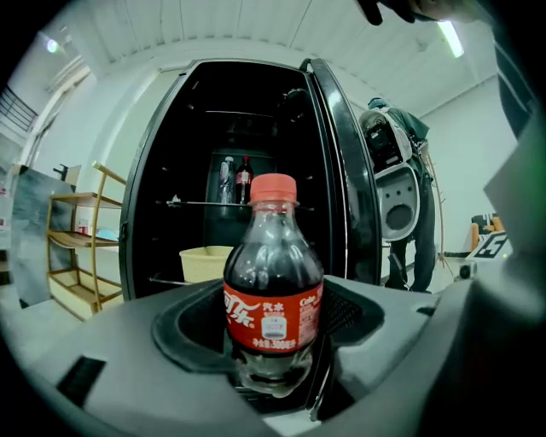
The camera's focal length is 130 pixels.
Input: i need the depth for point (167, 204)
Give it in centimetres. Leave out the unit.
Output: 23.0
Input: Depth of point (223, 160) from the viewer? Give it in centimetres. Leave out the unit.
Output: 50.6
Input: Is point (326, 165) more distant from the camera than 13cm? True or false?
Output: true
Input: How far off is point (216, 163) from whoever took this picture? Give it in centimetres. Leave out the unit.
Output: 49.4
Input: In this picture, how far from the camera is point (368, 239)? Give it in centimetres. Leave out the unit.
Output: 15.7
